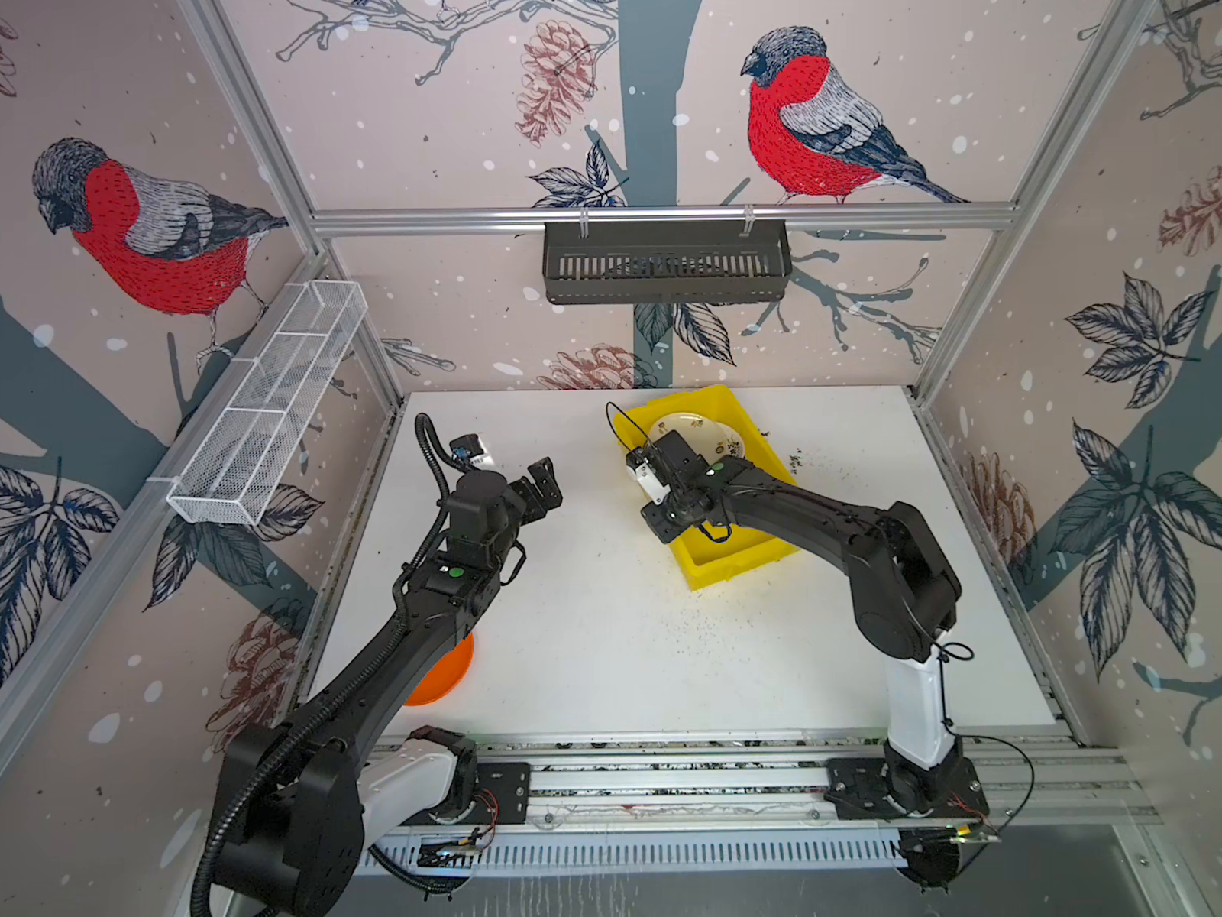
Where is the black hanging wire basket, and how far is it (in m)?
(589, 263), 0.969 m
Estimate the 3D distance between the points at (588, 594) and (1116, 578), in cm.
76.7
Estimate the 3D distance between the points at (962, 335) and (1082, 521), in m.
0.466
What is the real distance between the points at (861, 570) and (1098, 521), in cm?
53.4
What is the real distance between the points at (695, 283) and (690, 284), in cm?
1.2
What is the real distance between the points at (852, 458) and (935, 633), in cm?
63.7
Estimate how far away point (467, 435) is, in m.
0.719
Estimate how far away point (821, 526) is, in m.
0.573
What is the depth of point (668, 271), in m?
1.092
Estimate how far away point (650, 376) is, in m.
1.269
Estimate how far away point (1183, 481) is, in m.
0.668
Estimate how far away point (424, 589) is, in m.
0.585
